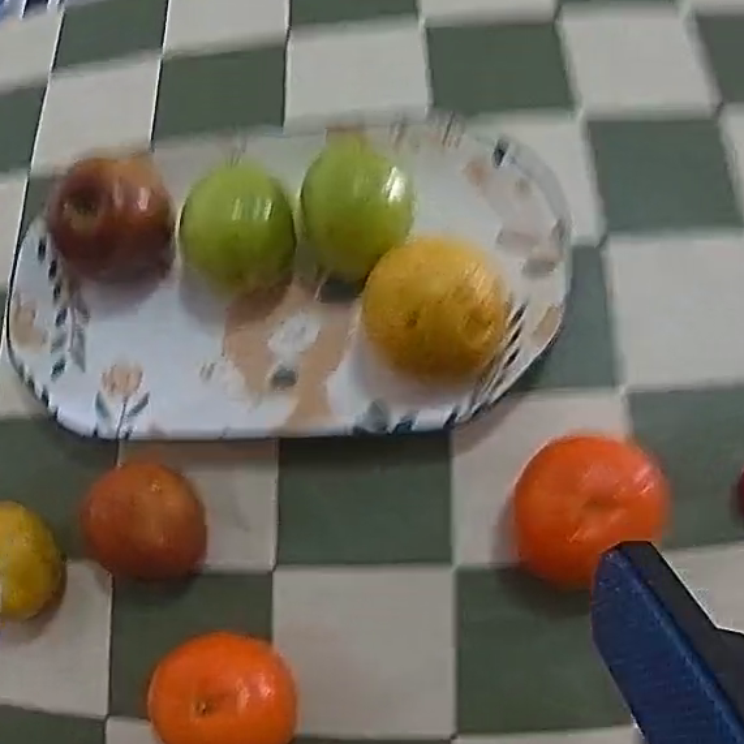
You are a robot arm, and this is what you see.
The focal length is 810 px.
- Tearing strips off a print of this image starting at its bottom, which of the yellow fruit at (x=438, y=296) or the bright orange at (x=220, y=702) is torn away first?
- The bright orange.
- Suppose a caption reads 'the yellow fruit at (x=438, y=296) appears on the right side of the bright orange at (x=220, y=702)'. Is the caption correct?
- Yes.
- Suppose the picture is shown in a mirror. Does the plate at (x=149, y=361) then appear on the left?
- No.
